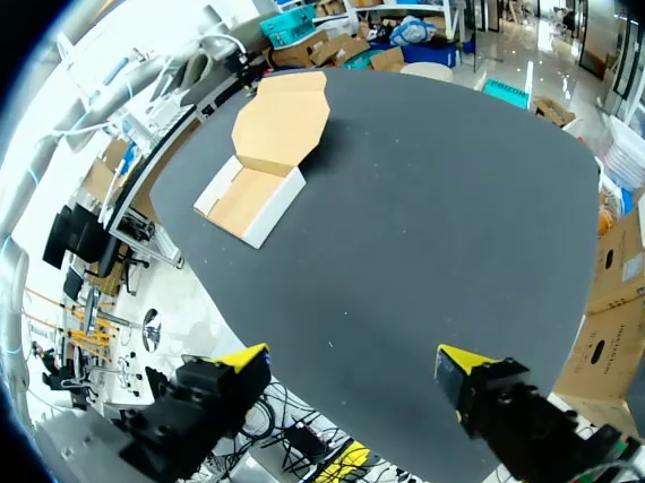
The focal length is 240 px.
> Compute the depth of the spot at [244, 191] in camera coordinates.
0.461 metres
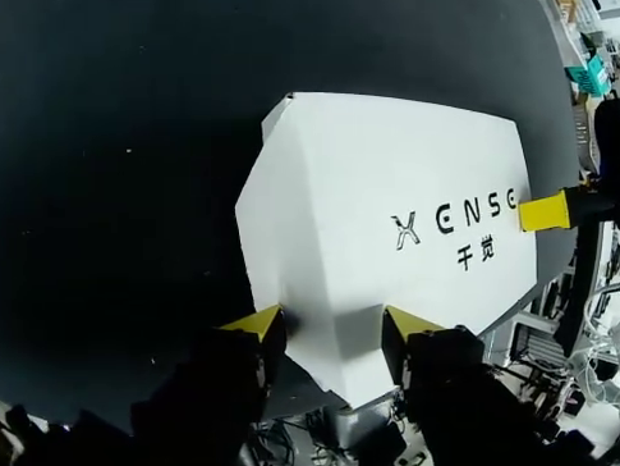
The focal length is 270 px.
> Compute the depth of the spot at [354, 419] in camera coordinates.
0.773 metres
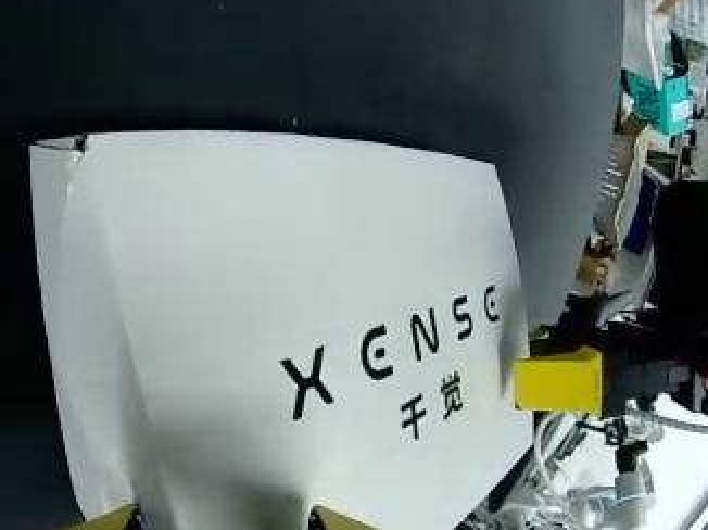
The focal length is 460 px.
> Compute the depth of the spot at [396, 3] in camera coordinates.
0.190 metres
